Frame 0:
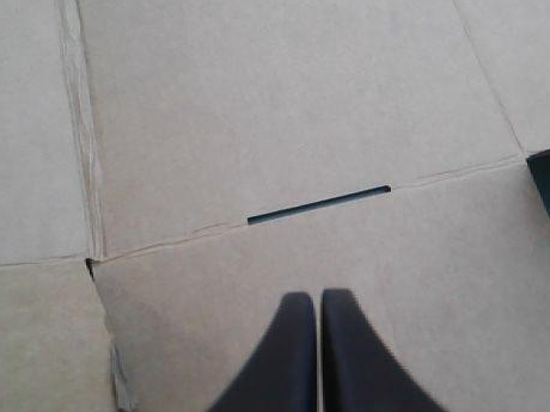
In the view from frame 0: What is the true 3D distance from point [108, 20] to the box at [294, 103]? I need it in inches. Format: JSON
{"estimate_in": 3.4}
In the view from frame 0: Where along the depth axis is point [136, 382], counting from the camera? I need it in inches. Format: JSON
{"estimate_in": 8.3}
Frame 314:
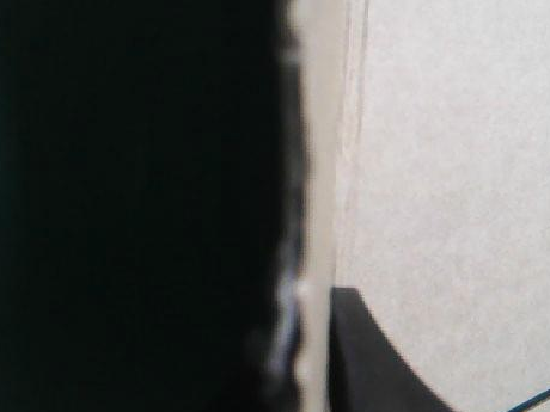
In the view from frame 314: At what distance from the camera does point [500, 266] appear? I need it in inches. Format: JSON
{"estimate_in": 7.1}
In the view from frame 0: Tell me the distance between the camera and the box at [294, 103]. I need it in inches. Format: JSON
{"estimate_in": 9.7}
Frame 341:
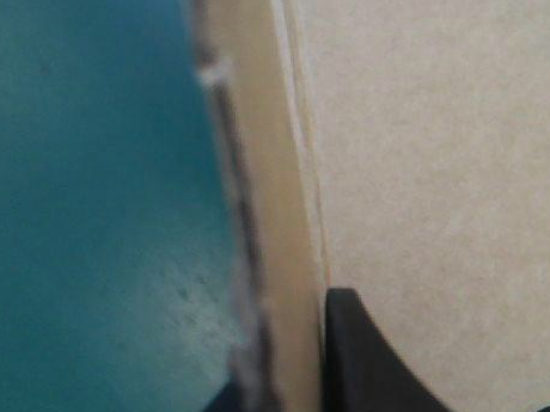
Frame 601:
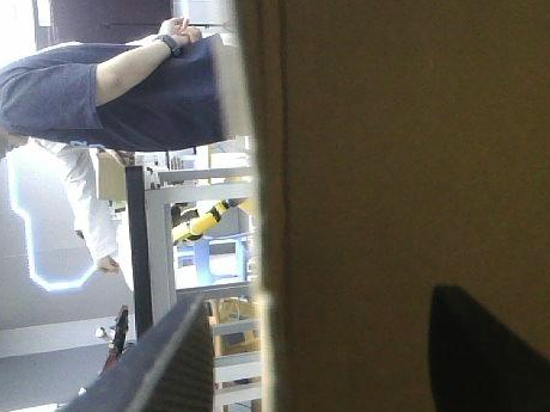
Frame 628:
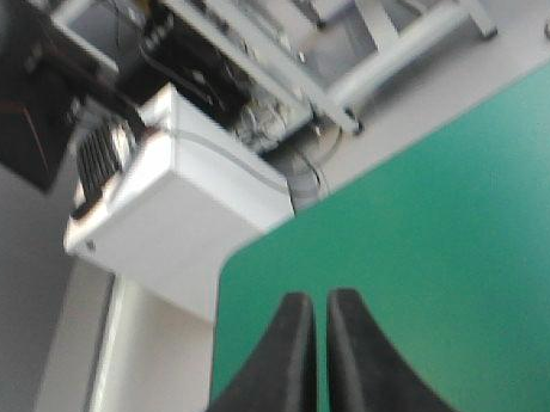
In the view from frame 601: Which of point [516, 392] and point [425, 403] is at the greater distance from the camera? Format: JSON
{"estimate": "point [425, 403]"}
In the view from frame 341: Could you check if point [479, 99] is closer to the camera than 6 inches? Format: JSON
{"estimate": false}
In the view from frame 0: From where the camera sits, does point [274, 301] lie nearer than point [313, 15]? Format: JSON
{"estimate": true}
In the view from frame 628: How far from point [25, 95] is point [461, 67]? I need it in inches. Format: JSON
{"estimate_in": 47.0}
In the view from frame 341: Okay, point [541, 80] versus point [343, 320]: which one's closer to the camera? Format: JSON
{"estimate": "point [343, 320]"}
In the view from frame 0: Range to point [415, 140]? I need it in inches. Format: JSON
{"estimate_in": 9.5}
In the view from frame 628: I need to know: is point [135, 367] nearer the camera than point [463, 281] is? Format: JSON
{"estimate": false}
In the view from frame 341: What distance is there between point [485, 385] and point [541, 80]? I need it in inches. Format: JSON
{"estimate_in": 4.8}
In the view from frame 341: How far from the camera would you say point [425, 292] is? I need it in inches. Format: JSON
{"estimate_in": 9.2}
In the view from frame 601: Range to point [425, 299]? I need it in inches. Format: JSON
{"estimate_in": 5.7}
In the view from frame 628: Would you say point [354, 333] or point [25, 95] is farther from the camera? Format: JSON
{"estimate": "point [25, 95]"}
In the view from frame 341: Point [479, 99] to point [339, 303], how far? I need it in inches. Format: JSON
{"estimate_in": 5.4}
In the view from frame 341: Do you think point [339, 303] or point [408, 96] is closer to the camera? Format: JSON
{"estimate": "point [339, 303]"}
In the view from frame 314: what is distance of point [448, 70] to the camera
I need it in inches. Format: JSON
{"estimate_in": 5.8}
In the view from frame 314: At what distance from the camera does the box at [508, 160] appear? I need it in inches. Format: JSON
{"estimate_in": 6.7}
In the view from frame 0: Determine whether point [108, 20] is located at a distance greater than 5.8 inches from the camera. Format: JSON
{"estimate": true}
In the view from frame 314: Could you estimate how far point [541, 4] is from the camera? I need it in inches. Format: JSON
{"estimate_in": 6.3}
